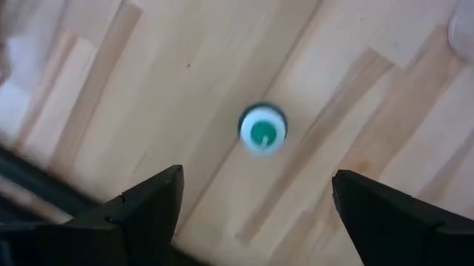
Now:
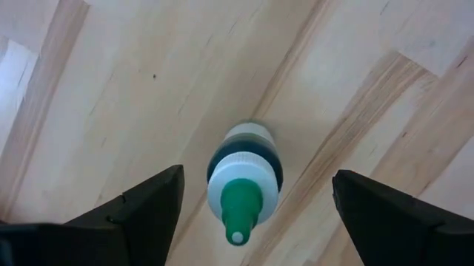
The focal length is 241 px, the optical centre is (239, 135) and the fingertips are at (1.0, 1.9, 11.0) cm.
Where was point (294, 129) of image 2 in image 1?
[294, 108]
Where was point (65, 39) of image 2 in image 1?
[120, 35]
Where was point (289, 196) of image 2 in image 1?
[290, 160]
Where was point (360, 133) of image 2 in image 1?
[344, 111]
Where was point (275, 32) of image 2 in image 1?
[281, 34]
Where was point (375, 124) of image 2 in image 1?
[356, 105]
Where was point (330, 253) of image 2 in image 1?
[321, 208]
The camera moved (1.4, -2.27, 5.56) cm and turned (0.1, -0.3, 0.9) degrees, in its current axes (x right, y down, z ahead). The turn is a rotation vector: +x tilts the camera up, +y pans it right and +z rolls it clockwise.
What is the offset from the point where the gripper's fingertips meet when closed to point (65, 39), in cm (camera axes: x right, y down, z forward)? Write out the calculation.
Match in image 1: (120, 35)
Lens distortion: small
With the camera's turn undone = (120, 35) rotated by (-0.1, 0.3, -0.9) degrees = (120, 38)
Parallax in x = 120 - 65 = 55 px
Pixels from centre = 120 - 239 = -119 px
Depth = (focal length * move right - pixels from centre * move ahead) / parallax = (241 * 1.4 - (-119) * 5.56) / 55 = (337.4 - (-661.64)) / 55 = 999.04 / 55 = 18.2 cm
Right of the camera: about -13.3 cm
Down from the camera: about -7.4 cm
From the fingertips = (right, down, depth) - fingertips = (-13.3, -7.4, 18.2) - (1.0, 1.9, 11.0) = (-14.3, -9.3, 7.2) cm
Is that point where the fingertips would close? no
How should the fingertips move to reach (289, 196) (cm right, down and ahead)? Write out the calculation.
Match in image 1: (290, 160)
Lens distortion: small
With the camera's turn undone = (290, 160) rotated by (-0.1, 0.3, -0.9) degrees = (292, 160)
Parallax in y = 160 - 196 = -36 px
Pixels from centre = 160 - 135 = 25 px
Depth = (focal length * move down - pixels from centre * move ahead) / parallax = (241 * (-2.27) - 25 * 5.56) / (-36) = (-547.07 - 139) / (-36) = -686.07 / (-36) = 19.1 cm
Right of the camera: about 4.1 cm
Down from the camera: about 4.9 cm
From the fingertips = (right, down, depth) - fingertips = (4.1, 4.9, 19.1) - (1.0, 1.9, 11.0) = (3.1, 3.0, 8.1) cm
Is that point where the fingertips would close? no
